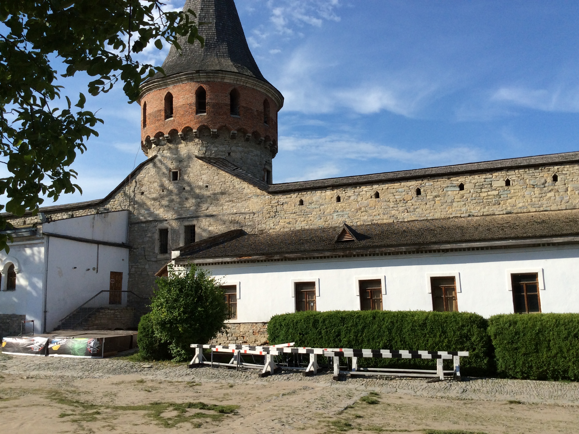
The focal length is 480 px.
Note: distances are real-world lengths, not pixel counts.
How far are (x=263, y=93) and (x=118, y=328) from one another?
525 inches

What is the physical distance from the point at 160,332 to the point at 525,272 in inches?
407

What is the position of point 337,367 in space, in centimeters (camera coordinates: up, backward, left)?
(-354, -1124, -111)

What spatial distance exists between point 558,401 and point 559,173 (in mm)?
10435

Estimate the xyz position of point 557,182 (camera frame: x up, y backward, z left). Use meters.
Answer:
(1.21, -16.97, -9.46)

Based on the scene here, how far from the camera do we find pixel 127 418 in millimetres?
7511

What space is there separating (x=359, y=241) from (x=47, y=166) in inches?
446

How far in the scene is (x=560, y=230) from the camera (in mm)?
13385

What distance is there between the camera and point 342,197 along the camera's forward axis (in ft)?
64.5

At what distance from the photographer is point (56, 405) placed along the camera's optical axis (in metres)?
8.55

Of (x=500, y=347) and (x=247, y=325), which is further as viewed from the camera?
(x=247, y=325)

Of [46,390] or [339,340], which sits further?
[339,340]

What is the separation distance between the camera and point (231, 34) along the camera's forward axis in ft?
84.5

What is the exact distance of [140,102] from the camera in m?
25.5

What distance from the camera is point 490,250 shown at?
1363cm

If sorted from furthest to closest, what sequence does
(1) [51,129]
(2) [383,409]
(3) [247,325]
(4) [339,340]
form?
(3) [247,325]
(4) [339,340]
(2) [383,409]
(1) [51,129]

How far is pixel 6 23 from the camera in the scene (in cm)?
537

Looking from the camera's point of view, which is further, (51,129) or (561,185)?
(561,185)

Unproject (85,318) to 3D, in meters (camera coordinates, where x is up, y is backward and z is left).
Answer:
(-4.17, -19.78, 8.39)

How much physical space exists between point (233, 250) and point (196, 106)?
9.42 metres

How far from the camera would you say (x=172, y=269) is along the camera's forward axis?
14.9 meters

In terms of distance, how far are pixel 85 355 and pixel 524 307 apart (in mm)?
13023

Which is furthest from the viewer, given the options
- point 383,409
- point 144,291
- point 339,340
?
point 144,291
